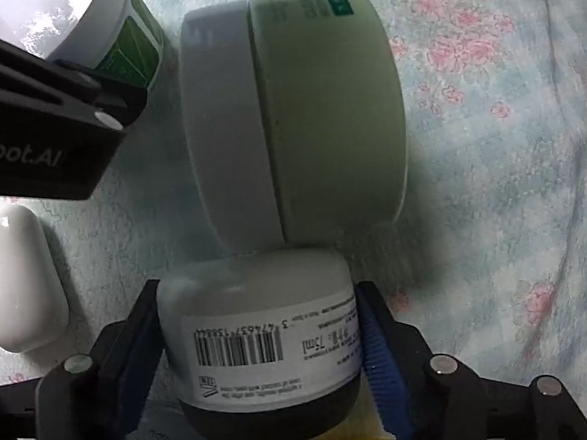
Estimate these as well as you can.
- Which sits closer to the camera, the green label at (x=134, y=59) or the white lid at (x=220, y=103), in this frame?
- The white lid
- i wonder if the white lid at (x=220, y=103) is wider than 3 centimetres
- No
